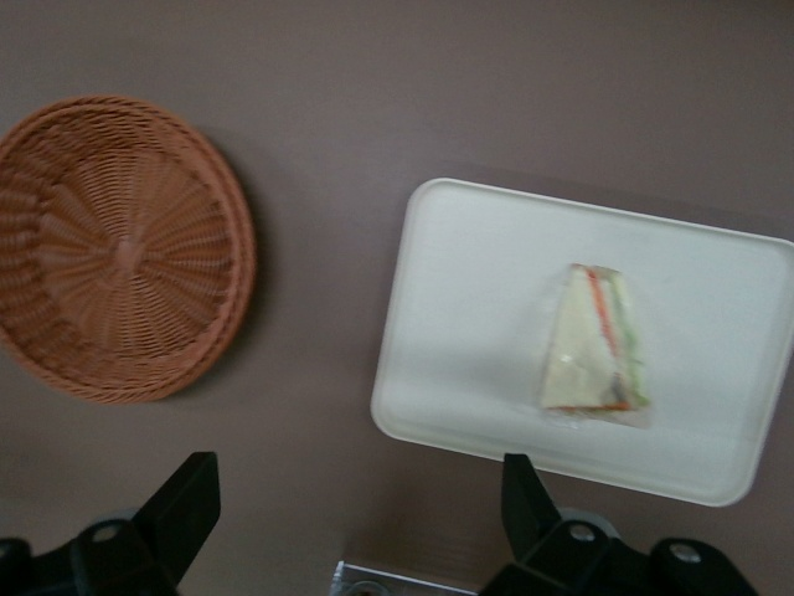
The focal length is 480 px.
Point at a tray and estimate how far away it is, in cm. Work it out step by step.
Position in the image: (473, 374)
Opposite edges: (564, 473), (612, 209)
Apparent size = √((612 - 564)² + (473 - 209)²) = 268 px
Physical size ≈ 26.4 cm
Distance = focal length · physical size / apparent size = 480 · 26.4 / 268 = 47.3 cm
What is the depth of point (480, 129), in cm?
46.1
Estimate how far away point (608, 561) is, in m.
0.097
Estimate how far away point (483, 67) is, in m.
0.455
